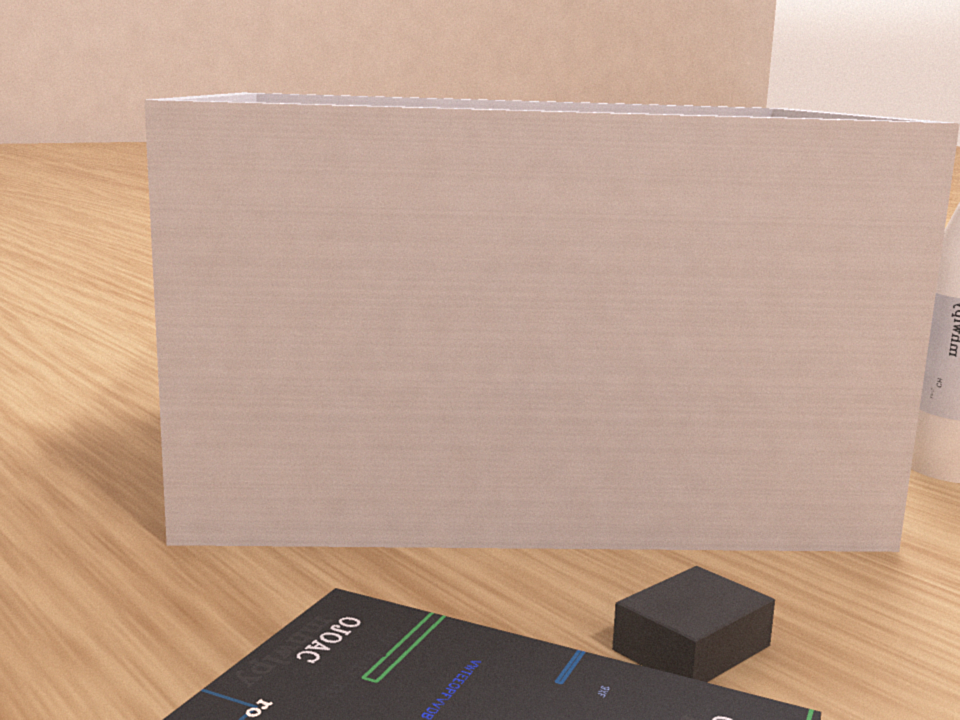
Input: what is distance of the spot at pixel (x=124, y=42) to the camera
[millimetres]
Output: Roughly 3450 millimeters.
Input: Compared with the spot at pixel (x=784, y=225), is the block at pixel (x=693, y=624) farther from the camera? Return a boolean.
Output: False
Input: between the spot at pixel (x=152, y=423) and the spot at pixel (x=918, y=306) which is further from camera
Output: The spot at pixel (x=152, y=423).
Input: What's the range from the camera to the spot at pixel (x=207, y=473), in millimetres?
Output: Roughly 530 millimeters.
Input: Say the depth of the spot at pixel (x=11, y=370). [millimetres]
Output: Roughly 840 millimeters.
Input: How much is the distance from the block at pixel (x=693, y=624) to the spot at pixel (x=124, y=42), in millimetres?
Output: Roughly 3462 millimeters.
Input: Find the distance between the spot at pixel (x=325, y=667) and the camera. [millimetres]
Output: Roughly 385 millimeters.
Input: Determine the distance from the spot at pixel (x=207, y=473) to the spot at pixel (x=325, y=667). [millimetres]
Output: Roughly 174 millimeters.
